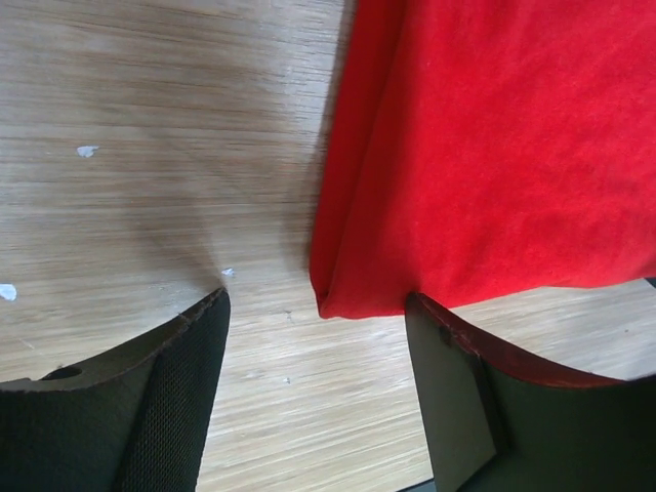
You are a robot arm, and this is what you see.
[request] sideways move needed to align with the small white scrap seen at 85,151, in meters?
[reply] 0.060 m left
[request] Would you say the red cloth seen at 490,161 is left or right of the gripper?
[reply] right
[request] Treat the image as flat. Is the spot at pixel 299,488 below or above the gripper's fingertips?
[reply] below
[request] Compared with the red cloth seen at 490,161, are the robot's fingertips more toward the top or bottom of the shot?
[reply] bottom
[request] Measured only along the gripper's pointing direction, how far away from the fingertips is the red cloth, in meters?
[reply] 0.037 m
